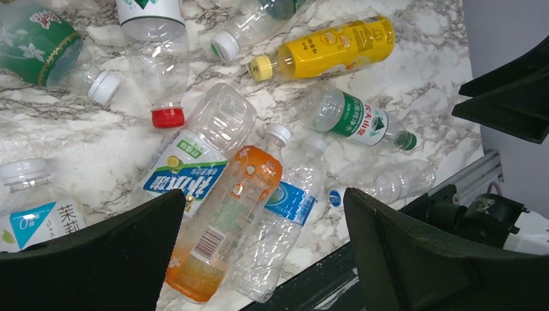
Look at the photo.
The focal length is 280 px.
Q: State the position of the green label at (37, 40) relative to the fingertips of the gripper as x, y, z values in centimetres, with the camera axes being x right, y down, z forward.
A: (-18.1, -11.1, 6.9)
